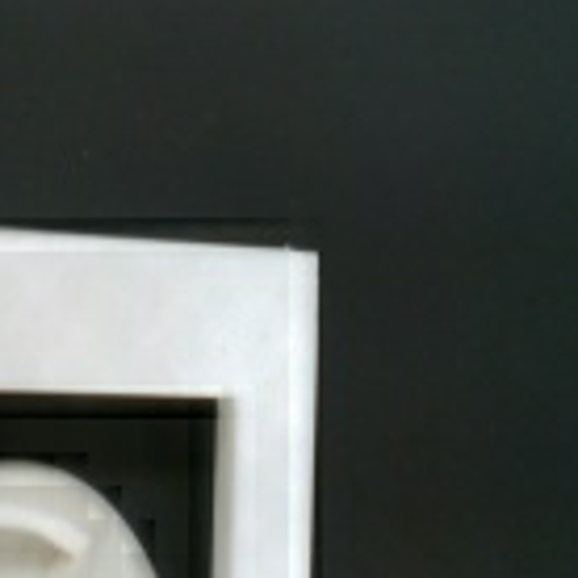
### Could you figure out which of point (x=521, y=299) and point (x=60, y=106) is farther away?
Point (x=521, y=299)

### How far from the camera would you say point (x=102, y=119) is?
6.9 inches

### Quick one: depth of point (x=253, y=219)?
7.4 inches

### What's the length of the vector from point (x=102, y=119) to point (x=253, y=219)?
1.7 inches

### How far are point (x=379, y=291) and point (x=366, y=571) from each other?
1.9 inches

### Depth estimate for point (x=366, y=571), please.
7.8 inches

